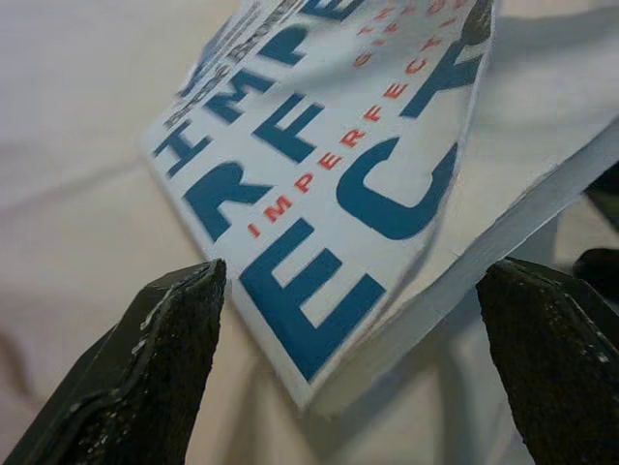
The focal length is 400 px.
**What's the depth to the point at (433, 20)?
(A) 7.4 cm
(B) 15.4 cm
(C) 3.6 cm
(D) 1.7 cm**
B

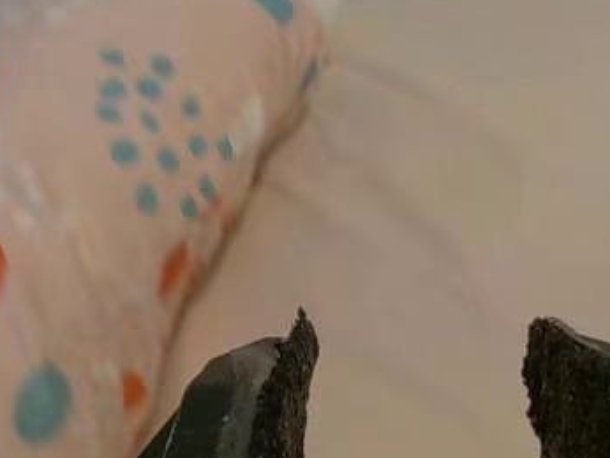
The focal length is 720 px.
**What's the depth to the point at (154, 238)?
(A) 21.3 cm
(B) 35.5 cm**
B

